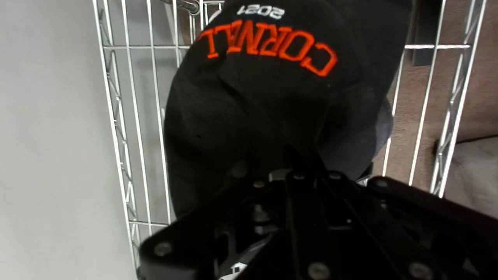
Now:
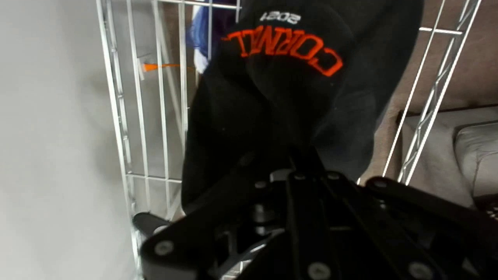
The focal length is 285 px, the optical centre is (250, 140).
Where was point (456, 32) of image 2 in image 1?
[463, 45]
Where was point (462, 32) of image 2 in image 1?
[470, 46]
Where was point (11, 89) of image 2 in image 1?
[36, 141]
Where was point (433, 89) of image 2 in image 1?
[449, 110]
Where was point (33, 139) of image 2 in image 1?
[55, 187]
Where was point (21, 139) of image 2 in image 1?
[42, 188]
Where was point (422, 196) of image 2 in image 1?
on the gripper
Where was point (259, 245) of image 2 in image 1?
on the gripper
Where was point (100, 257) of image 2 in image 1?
out of view
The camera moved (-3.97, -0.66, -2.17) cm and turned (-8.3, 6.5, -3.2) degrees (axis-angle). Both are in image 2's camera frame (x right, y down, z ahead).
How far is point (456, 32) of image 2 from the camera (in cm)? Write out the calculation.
In image 1: (463, 45)
Lens distortion: small
With the camera's turn undone = (463, 45) rotated by (8.3, -6.5, 3.2) degrees = (432, 17)
Shift in x = 432 - 456 = -24 px
Pixels from centre = 432 - 250 = 182 px
Depth = (focal length · move right - pixels from centre · move ahead) / shift = (285 · (-3.97) - 182 · (-2.17)) / (-24) = (-1131.45 - (-394.94)) / (-24) = -736.51 / (-24) = 30.7 cm
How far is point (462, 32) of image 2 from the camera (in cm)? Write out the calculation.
In image 1: (470, 46)
Lens distortion: small
With the camera's turn undone = (470, 46) rotated by (8.3, -6.5, 3.2) degrees = (438, 19)
Shift in x = 438 - 462 = -24 px
Pixels from centre = 438 - 250 = 188 px
Depth = (focal length · move right - pixels from centre · move ahead) / shift = (285 · (-3.97) - 188 · (-2.17)) / (-24) = (-1131.45 - (-407.96)) / (-24) = -723.49 / (-24) = 30.1 cm
